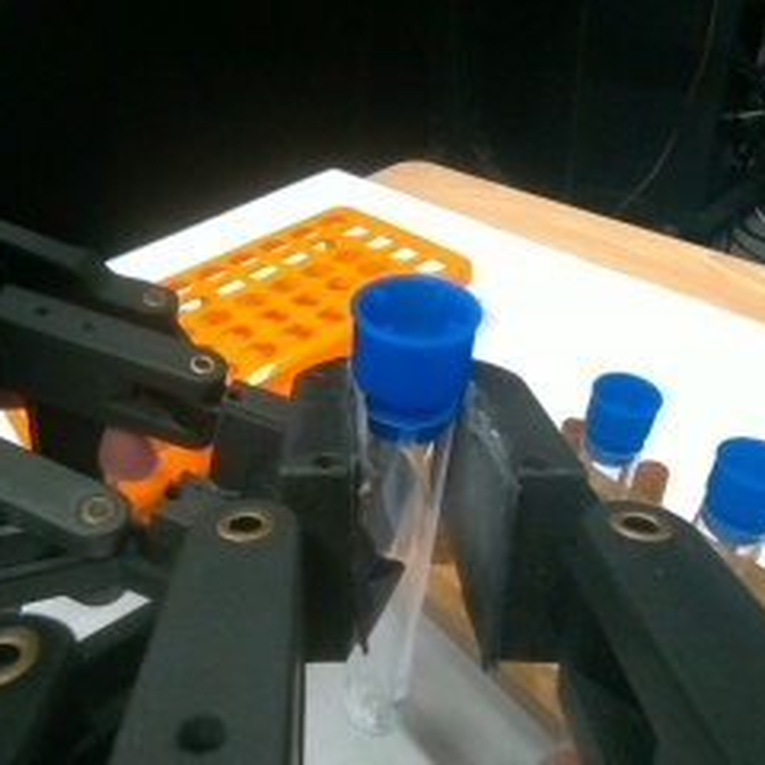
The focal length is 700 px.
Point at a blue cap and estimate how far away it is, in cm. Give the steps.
Location: (415, 313)
Endpoints: (415, 275), (415, 441)
Size in the image = 441 - 275 = 166 px
Real size: about 1.9 cm
Depth = focal length * real size / size in the image = 700 * 1.9 / 166 = 8.0 cm
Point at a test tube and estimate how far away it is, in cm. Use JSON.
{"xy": [753, 479], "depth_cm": 13.9}
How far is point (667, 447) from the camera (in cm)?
31.7
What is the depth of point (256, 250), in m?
0.422
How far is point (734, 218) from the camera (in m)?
1.696
